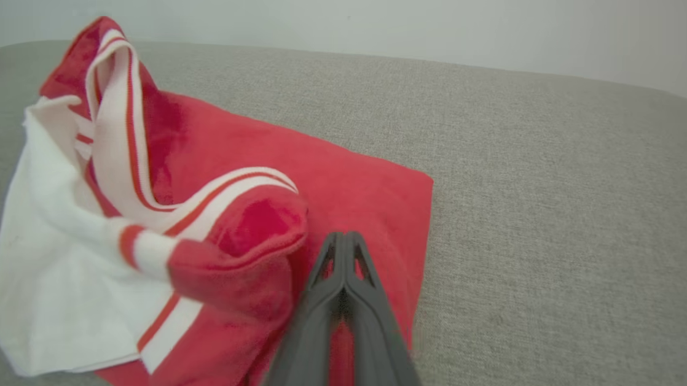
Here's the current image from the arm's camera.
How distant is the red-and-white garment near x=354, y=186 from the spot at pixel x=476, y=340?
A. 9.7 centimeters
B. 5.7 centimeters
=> A. 9.7 centimeters
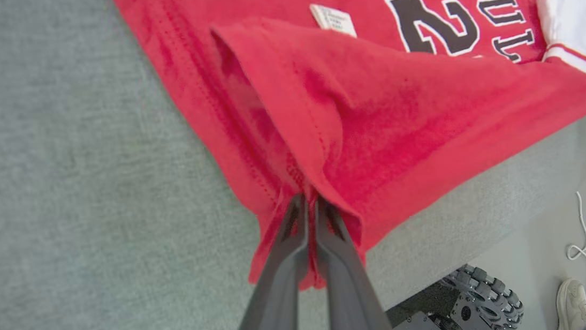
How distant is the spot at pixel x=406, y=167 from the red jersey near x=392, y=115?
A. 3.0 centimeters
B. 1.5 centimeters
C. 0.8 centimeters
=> A. 3.0 centimeters
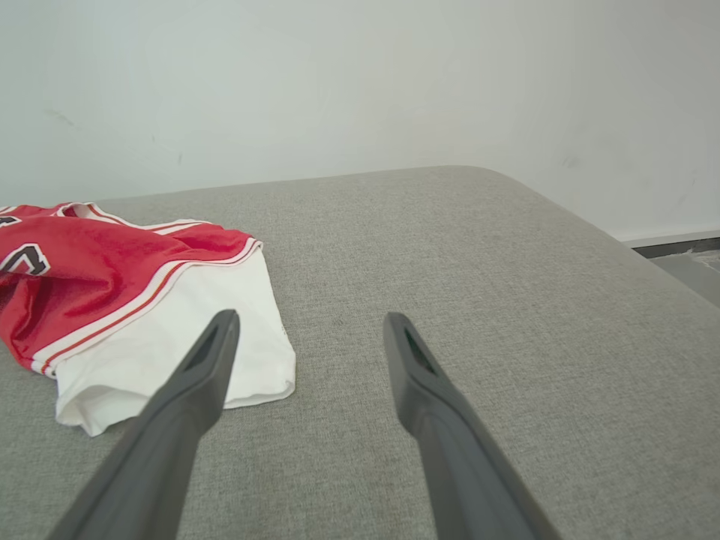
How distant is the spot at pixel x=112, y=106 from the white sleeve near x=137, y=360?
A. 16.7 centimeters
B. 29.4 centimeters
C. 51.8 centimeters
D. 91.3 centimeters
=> C. 51.8 centimeters
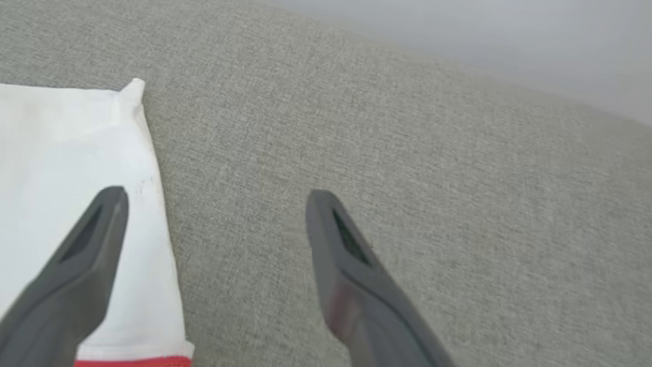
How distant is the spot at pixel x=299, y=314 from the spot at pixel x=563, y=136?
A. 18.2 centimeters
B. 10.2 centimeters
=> A. 18.2 centimeters
